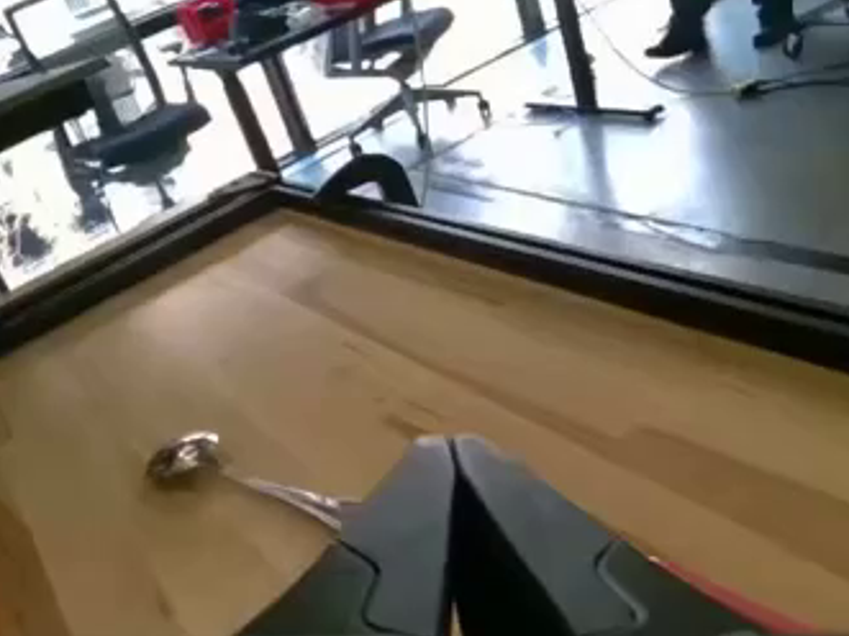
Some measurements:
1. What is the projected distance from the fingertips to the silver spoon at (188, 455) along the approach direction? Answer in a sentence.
The silver spoon at (188, 455) lies ahead of the gripper tips, along the gripper axis, by 0.316 metres.
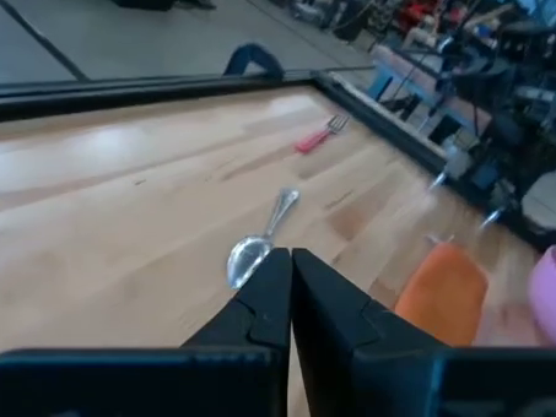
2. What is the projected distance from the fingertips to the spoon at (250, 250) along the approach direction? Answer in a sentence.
The spoon at (250, 250) lies ahead of the gripper tips, along the gripper axis, by 0.213 metres.
